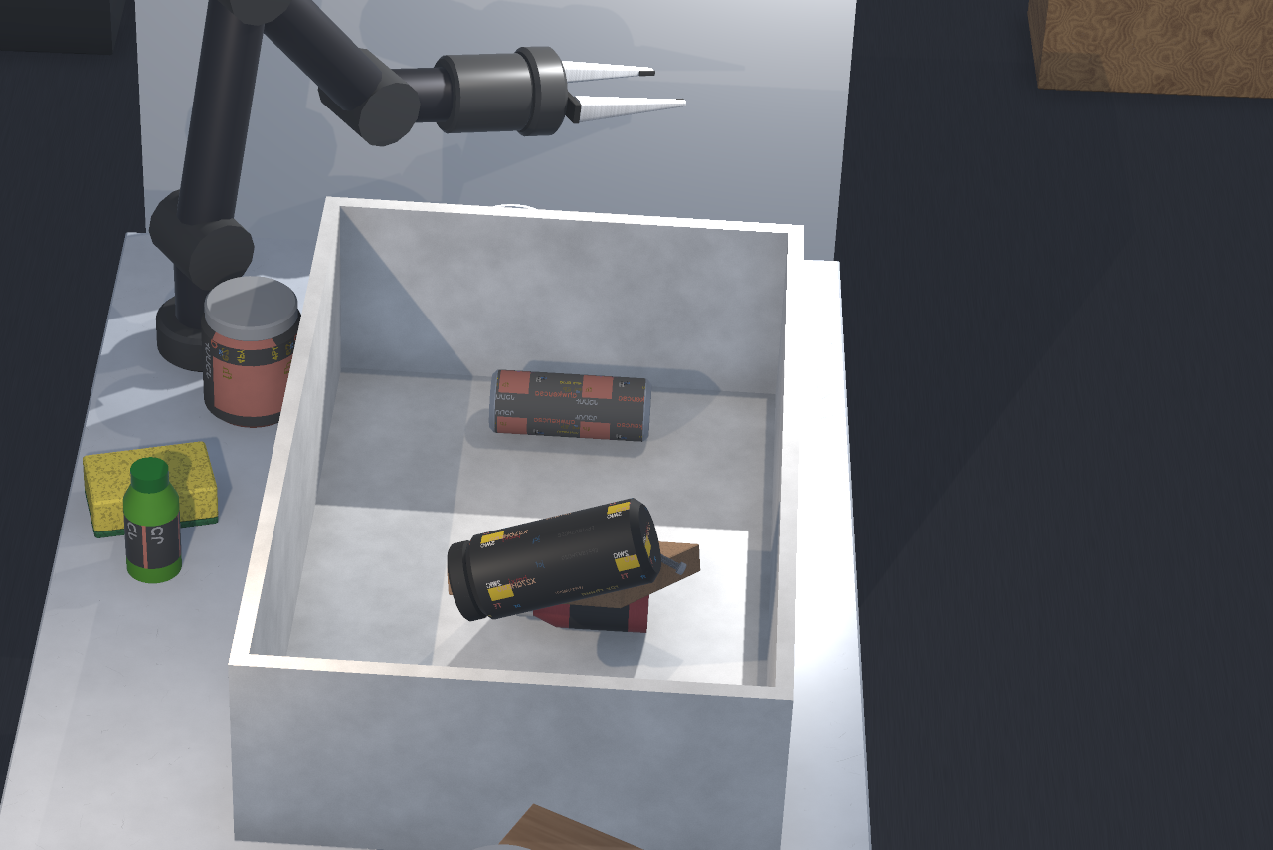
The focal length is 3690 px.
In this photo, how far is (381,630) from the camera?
289.9cm

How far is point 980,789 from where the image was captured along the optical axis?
12.490 feet

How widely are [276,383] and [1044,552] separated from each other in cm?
130.1

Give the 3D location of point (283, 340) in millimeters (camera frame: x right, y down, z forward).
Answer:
(-293, -70, 3061)

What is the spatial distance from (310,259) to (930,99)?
68.26 inches

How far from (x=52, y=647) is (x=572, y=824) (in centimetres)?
50.9

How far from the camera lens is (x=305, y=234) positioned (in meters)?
3.56

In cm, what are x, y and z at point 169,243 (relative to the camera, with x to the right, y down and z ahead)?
(-39.4, -15.3, 311.1)

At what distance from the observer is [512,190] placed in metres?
3.53

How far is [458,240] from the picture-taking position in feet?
10.13

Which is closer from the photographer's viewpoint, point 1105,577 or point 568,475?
point 568,475

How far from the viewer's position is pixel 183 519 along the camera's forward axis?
9.810ft

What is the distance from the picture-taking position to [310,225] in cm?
355.8

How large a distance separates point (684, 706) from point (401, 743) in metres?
0.21

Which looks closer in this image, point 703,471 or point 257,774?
point 257,774

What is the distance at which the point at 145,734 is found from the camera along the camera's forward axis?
2.80 meters

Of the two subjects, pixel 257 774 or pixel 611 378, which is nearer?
pixel 257 774

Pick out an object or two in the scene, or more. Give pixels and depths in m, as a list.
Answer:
- jar (554, 560): 2.720 m
